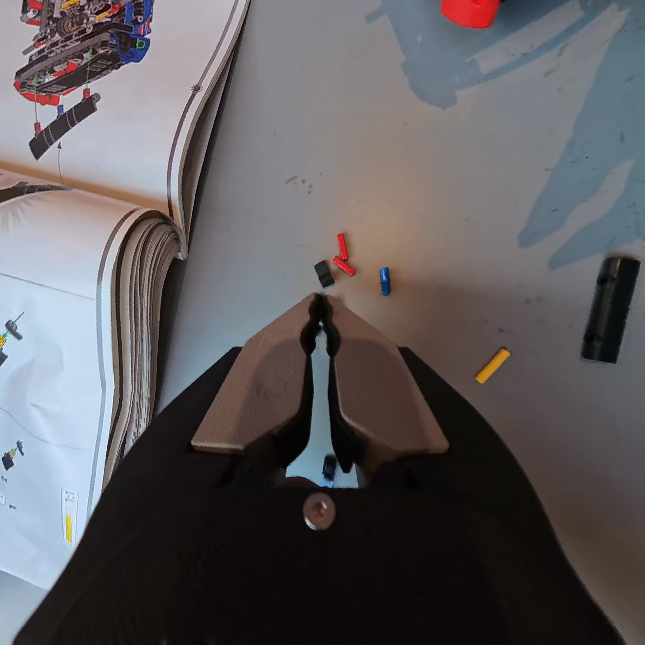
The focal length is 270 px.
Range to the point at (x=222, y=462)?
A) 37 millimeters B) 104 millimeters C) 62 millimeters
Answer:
C) 62 millimeters
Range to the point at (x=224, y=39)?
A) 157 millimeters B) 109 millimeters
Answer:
A) 157 millimeters
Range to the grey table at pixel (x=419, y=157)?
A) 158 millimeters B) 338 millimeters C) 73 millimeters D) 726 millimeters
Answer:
A) 158 millimeters
